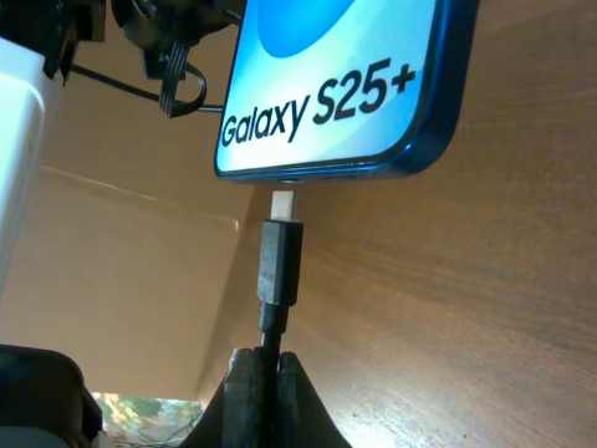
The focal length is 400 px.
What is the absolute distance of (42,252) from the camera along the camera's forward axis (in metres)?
0.717

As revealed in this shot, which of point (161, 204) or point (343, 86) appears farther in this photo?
point (161, 204)

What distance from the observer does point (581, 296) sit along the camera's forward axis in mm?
286

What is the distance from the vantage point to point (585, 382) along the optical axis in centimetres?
27.2

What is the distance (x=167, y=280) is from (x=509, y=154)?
0.670 m

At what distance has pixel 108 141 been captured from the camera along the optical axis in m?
0.743

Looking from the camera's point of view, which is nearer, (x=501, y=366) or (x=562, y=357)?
(x=562, y=357)

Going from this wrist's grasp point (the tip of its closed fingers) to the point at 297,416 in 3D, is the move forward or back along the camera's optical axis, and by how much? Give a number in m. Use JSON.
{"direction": "back", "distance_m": 0.032}

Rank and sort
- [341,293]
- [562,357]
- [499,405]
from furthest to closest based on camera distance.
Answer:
[341,293], [499,405], [562,357]

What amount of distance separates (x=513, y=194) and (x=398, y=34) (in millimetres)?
332

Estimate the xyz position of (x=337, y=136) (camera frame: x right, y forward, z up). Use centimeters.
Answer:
(0.7, 7.0, 1.5)

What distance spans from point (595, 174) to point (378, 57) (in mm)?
307

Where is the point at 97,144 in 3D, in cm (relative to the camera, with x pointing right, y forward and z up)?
(-37.9, 73.5, 14.9)

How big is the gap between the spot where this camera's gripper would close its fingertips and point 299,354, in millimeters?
494

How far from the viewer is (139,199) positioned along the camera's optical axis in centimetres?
78.0

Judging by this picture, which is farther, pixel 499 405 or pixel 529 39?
pixel 529 39

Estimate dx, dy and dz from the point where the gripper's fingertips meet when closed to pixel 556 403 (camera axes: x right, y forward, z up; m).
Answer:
(0.180, 0.187, -0.087)

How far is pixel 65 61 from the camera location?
212 mm

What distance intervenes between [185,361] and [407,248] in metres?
0.614

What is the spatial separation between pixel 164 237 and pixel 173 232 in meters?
0.020

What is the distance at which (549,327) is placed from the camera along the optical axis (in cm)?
29.8

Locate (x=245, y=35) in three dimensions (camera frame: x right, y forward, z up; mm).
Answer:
(-14, 107, 51)

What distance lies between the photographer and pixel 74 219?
733 mm

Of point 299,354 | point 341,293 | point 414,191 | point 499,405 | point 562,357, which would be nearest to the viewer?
point 562,357

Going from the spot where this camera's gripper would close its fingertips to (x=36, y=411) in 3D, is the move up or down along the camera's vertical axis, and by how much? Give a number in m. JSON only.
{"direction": "down", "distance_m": 0.072}

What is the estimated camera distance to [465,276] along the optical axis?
369 millimetres

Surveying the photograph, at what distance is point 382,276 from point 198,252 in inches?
19.18
